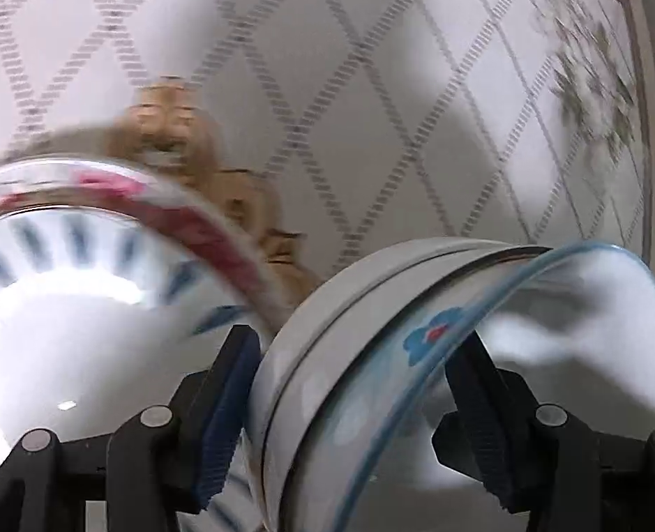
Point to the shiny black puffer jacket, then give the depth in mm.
can't see any shiny black puffer jacket
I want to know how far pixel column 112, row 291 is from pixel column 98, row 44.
116 millimeters
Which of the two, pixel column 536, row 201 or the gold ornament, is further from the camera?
pixel column 536, row 201
